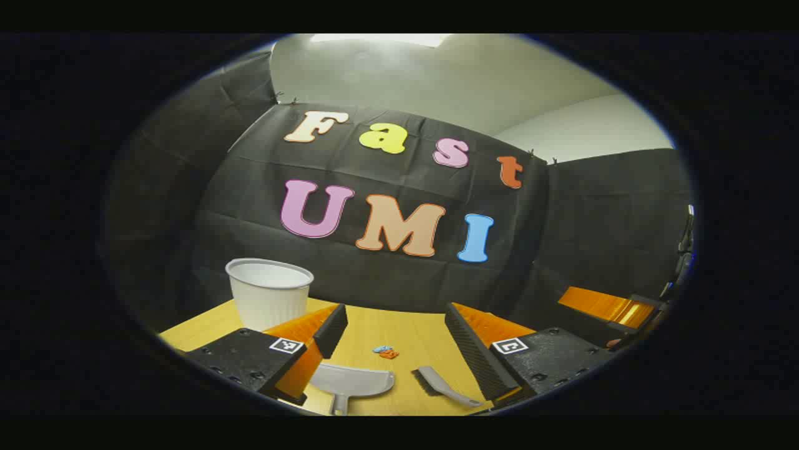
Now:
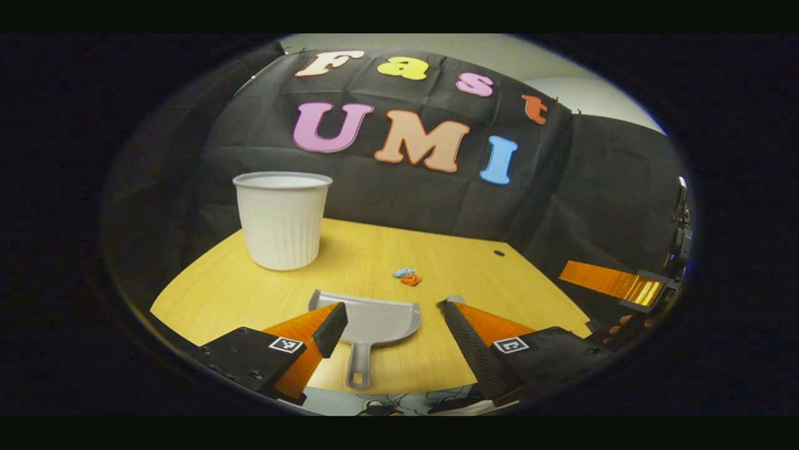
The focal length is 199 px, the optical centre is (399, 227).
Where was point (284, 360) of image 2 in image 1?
on the gripper
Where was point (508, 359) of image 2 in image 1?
on the gripper
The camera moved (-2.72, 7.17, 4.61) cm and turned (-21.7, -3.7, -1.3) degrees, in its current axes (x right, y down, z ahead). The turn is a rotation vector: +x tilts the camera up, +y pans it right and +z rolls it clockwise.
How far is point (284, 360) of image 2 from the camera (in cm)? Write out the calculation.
Same point in image 1: it moves with the camera, so can't triangulate
Depth ≈ 5.0 cm
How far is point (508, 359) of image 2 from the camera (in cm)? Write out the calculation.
Same point in image 1: it moves with the camera, so can't triangulate
Depth ≈ 5.2 cm
